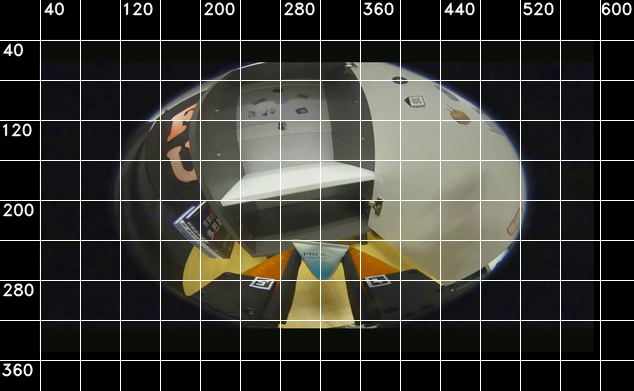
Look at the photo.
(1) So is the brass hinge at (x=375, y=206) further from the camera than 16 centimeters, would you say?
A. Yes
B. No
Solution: A
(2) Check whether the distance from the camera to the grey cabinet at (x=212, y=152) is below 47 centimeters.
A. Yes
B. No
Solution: A
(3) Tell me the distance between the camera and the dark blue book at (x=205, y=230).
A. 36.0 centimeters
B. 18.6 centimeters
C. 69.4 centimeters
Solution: A
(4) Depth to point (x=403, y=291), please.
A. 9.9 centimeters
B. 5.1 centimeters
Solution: B
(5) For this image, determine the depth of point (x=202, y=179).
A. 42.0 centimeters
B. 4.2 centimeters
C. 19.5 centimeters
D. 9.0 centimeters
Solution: C
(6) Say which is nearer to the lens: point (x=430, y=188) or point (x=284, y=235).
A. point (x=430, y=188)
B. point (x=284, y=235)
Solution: A
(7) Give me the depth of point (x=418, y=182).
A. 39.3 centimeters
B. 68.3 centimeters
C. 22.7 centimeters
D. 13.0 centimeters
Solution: C
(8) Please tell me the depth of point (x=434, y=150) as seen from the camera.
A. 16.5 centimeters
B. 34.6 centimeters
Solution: A
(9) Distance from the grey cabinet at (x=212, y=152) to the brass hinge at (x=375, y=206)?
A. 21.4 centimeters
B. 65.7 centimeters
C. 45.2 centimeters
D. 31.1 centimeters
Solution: C
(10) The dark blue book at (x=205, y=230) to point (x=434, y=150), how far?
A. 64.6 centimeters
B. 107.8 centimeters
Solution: A
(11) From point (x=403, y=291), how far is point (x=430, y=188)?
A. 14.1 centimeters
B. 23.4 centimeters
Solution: B
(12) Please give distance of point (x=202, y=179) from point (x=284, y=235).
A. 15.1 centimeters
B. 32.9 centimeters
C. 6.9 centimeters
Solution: B
